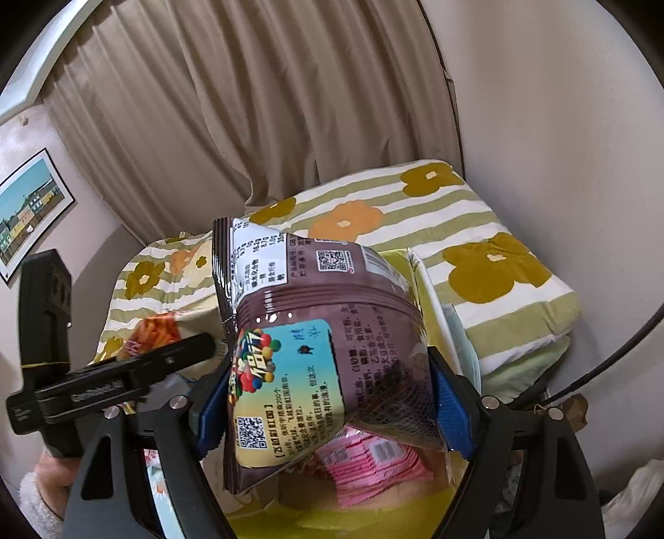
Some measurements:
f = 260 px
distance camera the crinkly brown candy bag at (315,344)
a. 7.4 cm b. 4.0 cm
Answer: a
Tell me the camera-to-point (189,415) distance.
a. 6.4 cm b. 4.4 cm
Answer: a
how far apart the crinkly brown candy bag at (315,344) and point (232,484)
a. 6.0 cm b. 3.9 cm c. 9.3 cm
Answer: a
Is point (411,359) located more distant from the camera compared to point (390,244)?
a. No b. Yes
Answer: a
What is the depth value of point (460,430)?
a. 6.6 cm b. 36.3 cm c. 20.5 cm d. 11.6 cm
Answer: a
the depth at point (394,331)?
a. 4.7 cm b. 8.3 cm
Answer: b
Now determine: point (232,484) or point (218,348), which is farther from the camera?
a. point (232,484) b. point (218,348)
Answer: b
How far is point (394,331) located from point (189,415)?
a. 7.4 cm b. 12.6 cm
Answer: a
